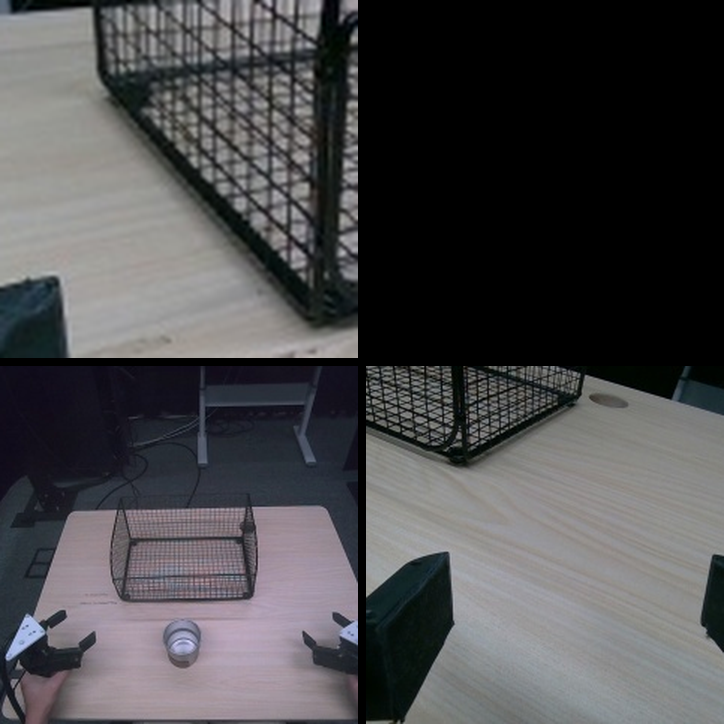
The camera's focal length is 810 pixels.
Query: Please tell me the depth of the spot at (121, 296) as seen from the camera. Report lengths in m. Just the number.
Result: 0.264
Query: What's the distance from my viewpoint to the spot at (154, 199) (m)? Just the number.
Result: 0.317
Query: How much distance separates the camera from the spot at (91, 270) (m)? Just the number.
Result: 0.277
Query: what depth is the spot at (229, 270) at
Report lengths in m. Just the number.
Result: 0.274
